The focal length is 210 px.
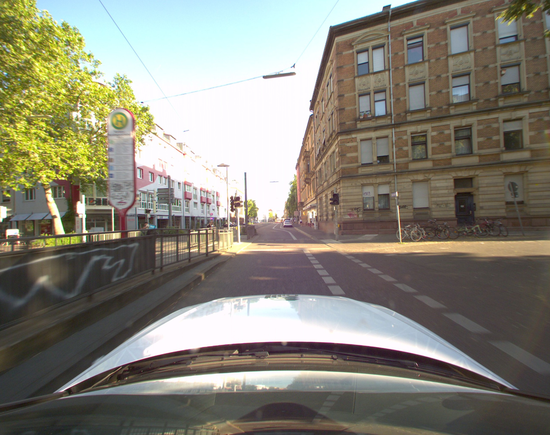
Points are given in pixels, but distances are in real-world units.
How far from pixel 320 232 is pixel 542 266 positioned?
53.3 ft

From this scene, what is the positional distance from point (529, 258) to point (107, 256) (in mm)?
11035

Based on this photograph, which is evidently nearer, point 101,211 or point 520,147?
point 520,147

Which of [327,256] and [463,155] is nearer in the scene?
[327,256]

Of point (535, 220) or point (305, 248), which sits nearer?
point (305, 248)

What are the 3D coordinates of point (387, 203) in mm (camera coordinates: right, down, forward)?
(8900, -1020, 16777)

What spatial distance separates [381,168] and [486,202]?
23.9ft

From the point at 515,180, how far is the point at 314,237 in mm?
14306

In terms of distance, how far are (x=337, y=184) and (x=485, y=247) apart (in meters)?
11.2

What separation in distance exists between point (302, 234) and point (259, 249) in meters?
12.0

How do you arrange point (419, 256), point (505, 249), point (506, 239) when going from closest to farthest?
1. point (419, 256)
2. point (505, 249)
3. point (506, 239)

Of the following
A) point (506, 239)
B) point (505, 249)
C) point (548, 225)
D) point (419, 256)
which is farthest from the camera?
point (548, 225)

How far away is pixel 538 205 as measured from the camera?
1358 cm

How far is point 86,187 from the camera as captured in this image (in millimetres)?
22849

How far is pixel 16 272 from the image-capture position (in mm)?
2093

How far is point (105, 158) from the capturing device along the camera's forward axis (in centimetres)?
393

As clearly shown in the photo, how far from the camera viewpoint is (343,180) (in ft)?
56.2

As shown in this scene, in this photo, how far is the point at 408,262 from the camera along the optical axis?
667 centimetres

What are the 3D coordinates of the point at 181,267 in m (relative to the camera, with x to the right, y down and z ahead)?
(-2.44, 1.26, 5.16)

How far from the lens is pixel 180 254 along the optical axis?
5.47 meters

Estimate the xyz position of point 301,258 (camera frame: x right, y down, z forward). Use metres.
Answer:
(0.85, 1.54, 7.58)

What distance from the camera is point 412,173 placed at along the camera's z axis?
15.6m

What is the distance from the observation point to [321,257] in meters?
7.79
